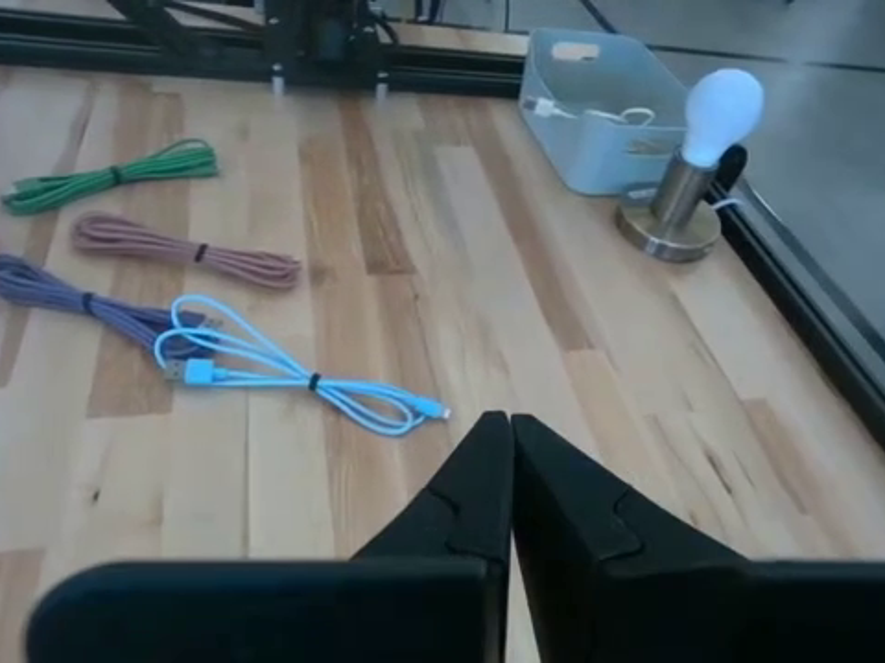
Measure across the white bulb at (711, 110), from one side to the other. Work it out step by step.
Actual size ≈ 5.7 cm
Edge pixels: (691, 90), (740, 139)
Apparent size = √((740 − 691)² + (139 − 90)²) = 69 px
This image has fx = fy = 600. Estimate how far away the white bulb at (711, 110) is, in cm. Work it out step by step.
Distance = focal length × actual size ÷ apparent size = 600 × 5.7 ÷ 69 = 49.6 cm
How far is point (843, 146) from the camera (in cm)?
295.6
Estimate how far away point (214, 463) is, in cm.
33.9
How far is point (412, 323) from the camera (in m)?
0.44
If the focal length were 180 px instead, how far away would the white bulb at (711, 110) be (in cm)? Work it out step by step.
Distance = focal length × actual size ÷ apparent size = 180 × 5.7 ÷ 69 = 14.9 cm
